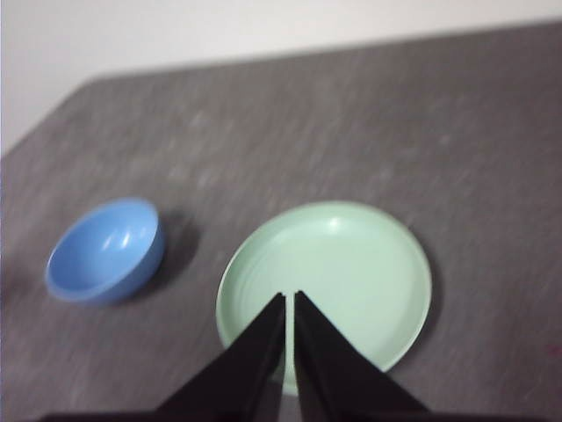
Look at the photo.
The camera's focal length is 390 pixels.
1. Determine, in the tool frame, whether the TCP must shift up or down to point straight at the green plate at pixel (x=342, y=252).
In the gripper's frame, the vertical direction toward the green plate at pixel (x=342, y=252) is down.
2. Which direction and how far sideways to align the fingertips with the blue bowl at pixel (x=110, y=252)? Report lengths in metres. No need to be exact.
In the left-right direction, the blue bowl at pixel (x=110, y=252) is displaced from the claw by 0.22 m left.
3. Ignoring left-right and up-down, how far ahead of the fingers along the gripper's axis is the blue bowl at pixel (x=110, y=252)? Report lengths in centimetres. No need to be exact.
The approach-axis offset between the TCP and the blue bowl at pixel (x=110, y=252) is 34 cm.
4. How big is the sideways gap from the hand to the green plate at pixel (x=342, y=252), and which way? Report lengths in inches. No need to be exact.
The left/right displacement of the green plate at pixel (x=342, y=252) relative to the tool tip is 2 in right.
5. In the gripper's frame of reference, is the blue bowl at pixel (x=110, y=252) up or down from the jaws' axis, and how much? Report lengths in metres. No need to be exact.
The TCP, moving up or down in the end effector's frame to center on the blue bowl at pixel (x=110, y=252), needs to go 0.16 m down.
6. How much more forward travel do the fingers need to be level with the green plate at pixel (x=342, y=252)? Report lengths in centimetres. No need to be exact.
The remaining forward travel before the fingers are even with the green plate at pixel (x=342, y=252) is 26 cm.
